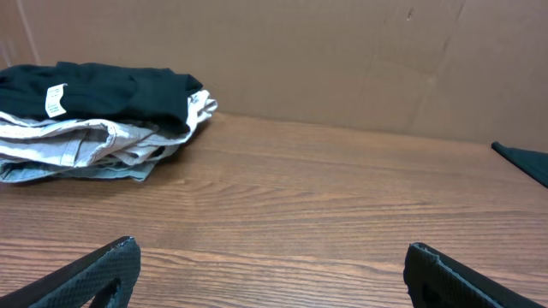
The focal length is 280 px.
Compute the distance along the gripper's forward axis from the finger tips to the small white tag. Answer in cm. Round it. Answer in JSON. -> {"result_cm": 22}
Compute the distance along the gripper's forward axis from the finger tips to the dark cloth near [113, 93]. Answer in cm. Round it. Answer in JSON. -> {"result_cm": 23}
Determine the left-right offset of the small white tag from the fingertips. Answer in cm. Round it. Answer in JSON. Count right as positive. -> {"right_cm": -24}
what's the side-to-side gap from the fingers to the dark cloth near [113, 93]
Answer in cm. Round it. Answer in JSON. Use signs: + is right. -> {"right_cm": -18}
